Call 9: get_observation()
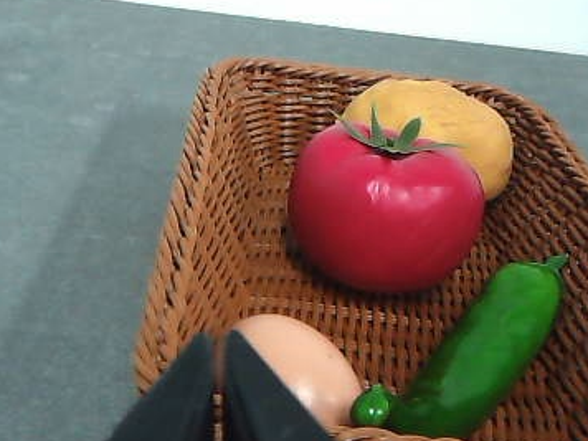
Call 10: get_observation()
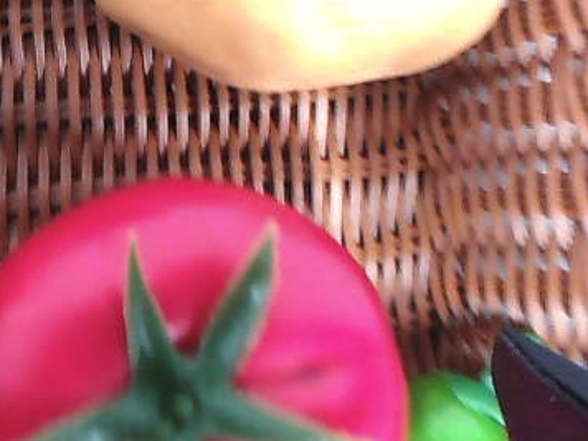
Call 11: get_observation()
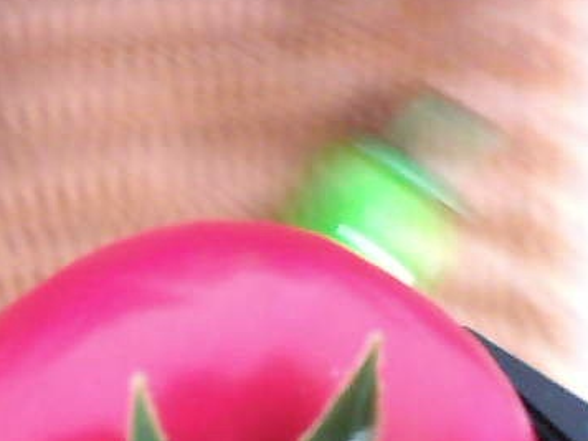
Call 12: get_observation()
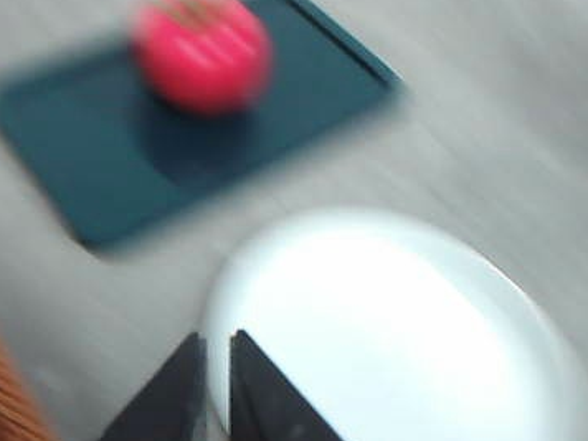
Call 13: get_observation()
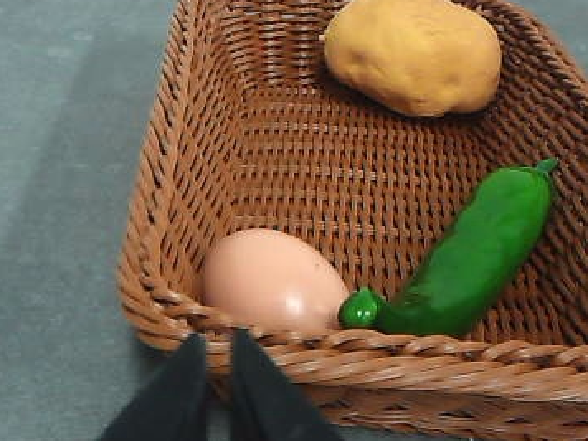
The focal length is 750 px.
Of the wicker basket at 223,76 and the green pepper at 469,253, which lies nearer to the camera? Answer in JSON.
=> {"result": "green pepper"}
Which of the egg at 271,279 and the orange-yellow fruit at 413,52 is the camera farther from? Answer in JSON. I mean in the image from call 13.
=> {"result": "orange-yellow fruit"}
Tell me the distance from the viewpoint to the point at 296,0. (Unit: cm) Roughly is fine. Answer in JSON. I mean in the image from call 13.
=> {"result_cm": 43}
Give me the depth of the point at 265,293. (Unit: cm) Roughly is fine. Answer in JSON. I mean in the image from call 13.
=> {"result_cm": 25}
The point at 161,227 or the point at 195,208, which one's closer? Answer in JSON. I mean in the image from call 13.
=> {"result": "point at 161,227"}
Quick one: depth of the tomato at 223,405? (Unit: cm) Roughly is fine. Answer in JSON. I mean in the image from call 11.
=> {"result_cm": 7}
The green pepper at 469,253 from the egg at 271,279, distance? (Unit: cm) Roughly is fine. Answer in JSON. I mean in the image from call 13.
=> {"result_cm": 8}
